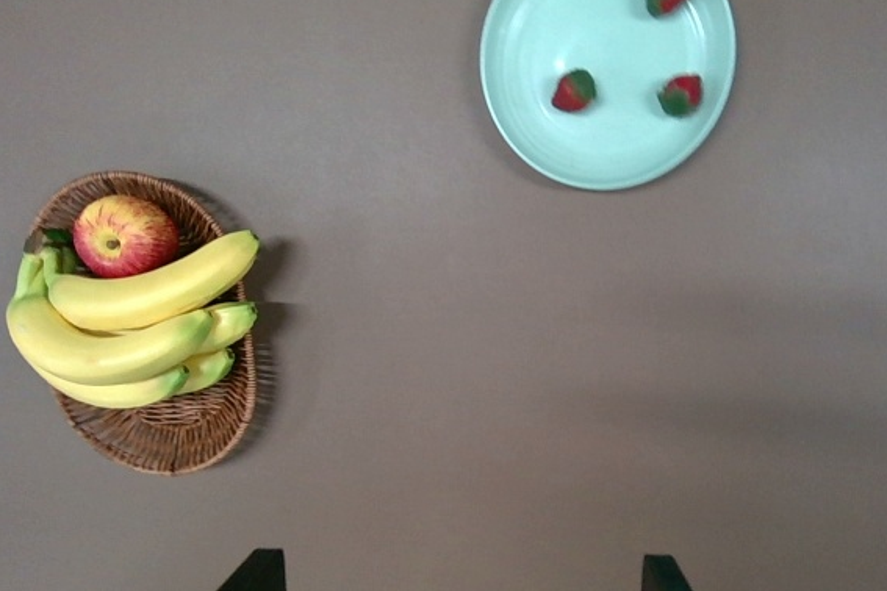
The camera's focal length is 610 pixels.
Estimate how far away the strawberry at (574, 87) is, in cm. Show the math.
Real size ~ 3.0 cm
Opposite edges: (574, 71), (574, 111)
Size in pixels = 111 - 71 = 40 px
Depth = focal length * real size / size in pixels = 610 * 3.0 / 40 = 45.8 cm
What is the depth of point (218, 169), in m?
0.540
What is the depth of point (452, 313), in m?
0.554
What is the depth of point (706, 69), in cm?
48.3
